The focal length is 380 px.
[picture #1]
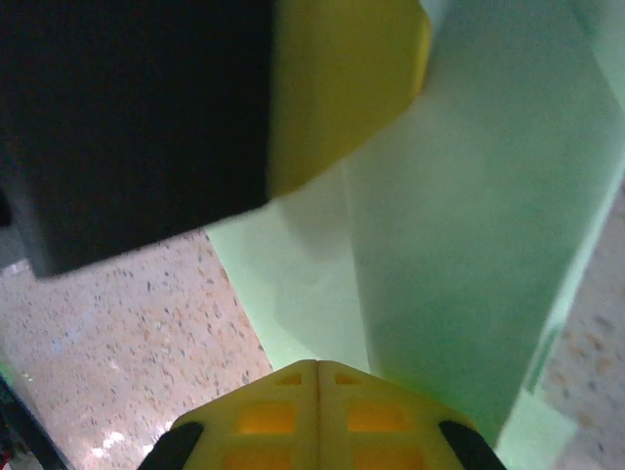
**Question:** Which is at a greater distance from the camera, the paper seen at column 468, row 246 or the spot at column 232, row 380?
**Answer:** the spot at column 232, row 380

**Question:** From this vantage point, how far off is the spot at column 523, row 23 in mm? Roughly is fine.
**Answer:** roughly 62 millimetres

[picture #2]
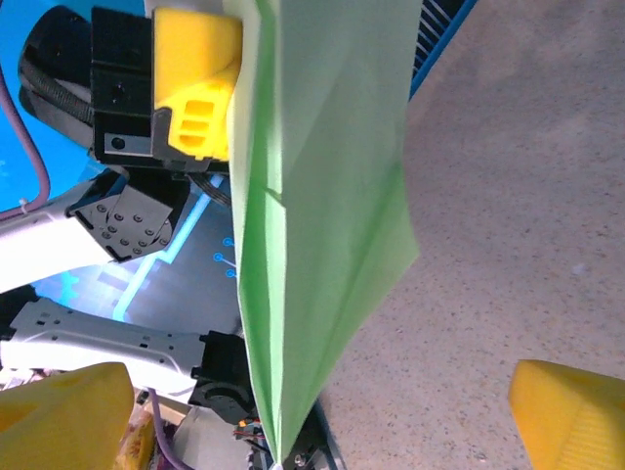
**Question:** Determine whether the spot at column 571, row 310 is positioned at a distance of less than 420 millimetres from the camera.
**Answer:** yes

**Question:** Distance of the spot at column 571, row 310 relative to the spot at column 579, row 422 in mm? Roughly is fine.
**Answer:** roughly 263 millimetres

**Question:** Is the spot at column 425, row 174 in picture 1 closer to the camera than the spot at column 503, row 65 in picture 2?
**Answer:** yes

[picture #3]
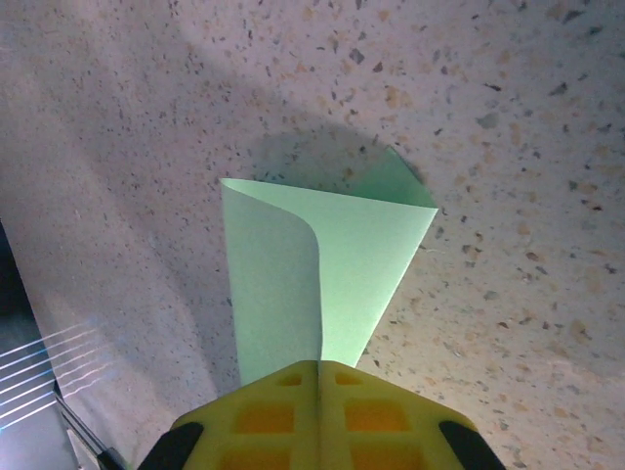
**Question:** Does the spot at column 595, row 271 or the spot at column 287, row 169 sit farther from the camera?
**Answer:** the spot at column 287, row 169

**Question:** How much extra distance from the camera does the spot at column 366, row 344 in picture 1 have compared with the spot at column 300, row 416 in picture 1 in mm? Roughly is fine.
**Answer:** roughly 30 millimetres

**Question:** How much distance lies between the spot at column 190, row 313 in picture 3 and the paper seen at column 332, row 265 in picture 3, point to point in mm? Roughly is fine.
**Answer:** roughly 122 millimetres

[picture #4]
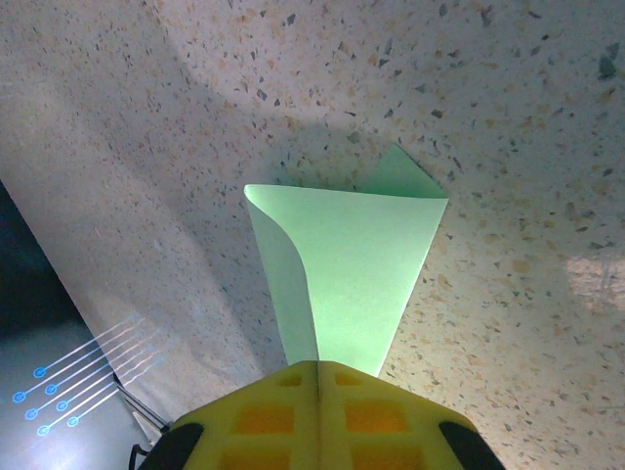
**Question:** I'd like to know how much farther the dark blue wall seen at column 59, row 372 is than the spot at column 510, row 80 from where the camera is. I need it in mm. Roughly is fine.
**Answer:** roughly 580 millimetres

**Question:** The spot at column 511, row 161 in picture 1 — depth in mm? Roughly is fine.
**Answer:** roughly 68 millimetres

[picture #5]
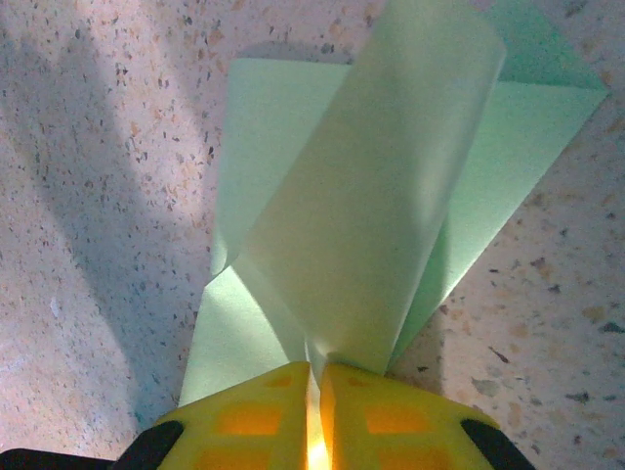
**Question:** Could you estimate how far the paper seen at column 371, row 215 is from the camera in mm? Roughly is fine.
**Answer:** roughly 77 millimetres

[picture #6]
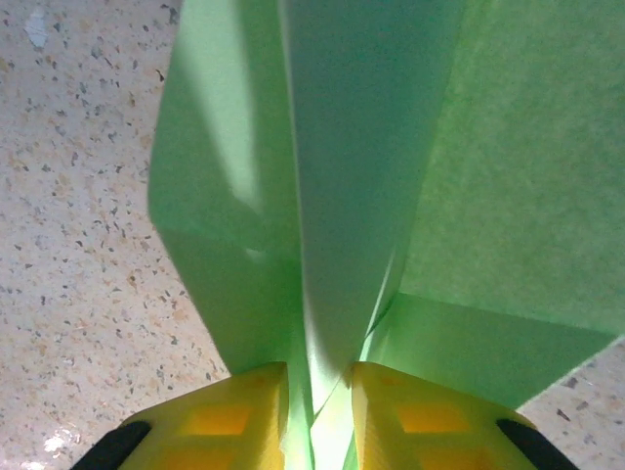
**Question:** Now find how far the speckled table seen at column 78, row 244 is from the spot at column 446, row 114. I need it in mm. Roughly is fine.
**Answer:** roughly 125 millimetres

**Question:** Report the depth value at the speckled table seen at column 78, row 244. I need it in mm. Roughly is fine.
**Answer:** roughly 132 millimetres

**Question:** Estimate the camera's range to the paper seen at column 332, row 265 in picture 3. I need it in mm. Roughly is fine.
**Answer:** roughly 127 millimetres

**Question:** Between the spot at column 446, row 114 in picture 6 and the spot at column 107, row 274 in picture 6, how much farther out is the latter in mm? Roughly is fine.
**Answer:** roughly 46 millimetres

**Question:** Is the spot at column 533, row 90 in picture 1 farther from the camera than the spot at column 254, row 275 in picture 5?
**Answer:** no

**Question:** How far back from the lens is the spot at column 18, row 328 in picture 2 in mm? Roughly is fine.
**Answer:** roughly 373 millimetres

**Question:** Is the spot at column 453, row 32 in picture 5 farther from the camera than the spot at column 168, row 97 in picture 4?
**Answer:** no

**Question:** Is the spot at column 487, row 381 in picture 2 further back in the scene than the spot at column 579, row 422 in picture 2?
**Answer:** yes

